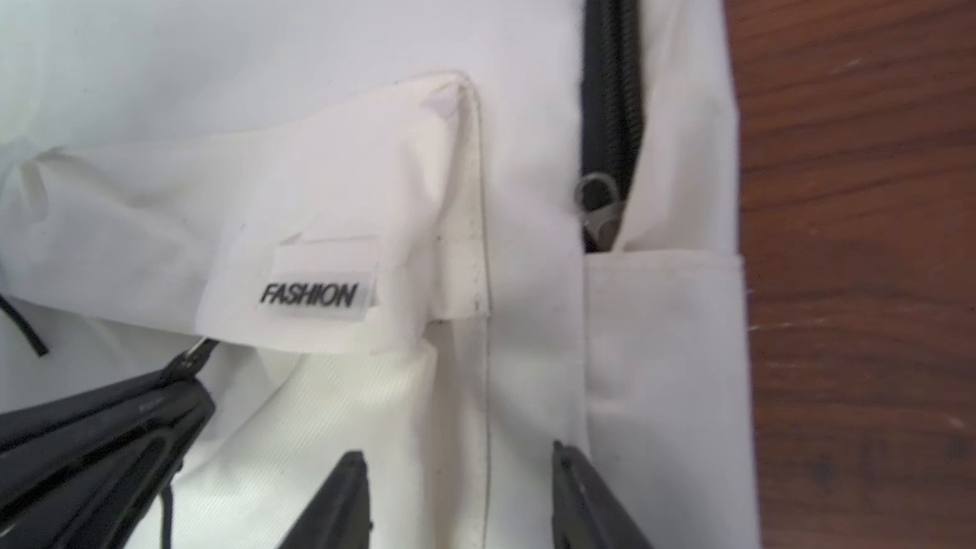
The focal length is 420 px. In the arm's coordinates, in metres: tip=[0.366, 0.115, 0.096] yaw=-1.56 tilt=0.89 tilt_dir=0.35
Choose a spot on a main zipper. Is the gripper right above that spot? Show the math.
Main zipper: pixel (608, 87)
Spot straight below the gripper: (483, 448)
Error right in the picture ≈ 0.049 m
Error up in the picture ≈ 0.084 m
Picture right, in the arm's axes = (cos(yaw), sin(yaw)) = (cos(-1.56), sin(-1.56)) = (0.011, -1.000)
Picture up, in the arm's axes = (-sin(yaw), cos(yaw)) = (1.000, 0.011)
Move = error right · picture right + error up · picture up = 0.049 · (0.011, -1.000) + 0.084 · (1.000, 0.011) = (0.085, -0.048) m
Goal = tip + move = (0.366, 0.115) + (0.085, -0.048) = (0.451, 0.067) m
Length of the move = √(0.085² + (-0.048)²) = 0.098 m
Lined up (within 0.02 m)? 0.098 ≥ 0.02, so no
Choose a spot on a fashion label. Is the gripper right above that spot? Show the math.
Fashion label: pixel (321, 289)
Spot straight below the gripper: (483, 448)
Error right in the picture ≈ -0.038 m
Error up in the picture ≈ 0.042 m
Picture right, in the arm's axes = (cos(yaw), sin(yaw)) = (cos(-1.56), sin(-1.56)) = (0.011, -1.000)
Picture up, in the arm's axes = (-sin(yaw), cos(yaw)) = (1.000, 0.011)
Move = error right · picture right + error up · picture up = -0.038 · (0.011, -1.000) + 0.042 · (1.000, 0.011) = (0.042, 0.038) m
Goal = tip + move = (0.366, 0.115) + (0.042, 0.038) = (0.408, 0.153) m
Length of the move = √(0.042² + 0.038²) = 0.057 m
Lined up (within 0.02 m)? 0.057 ≥ 0.02, so no
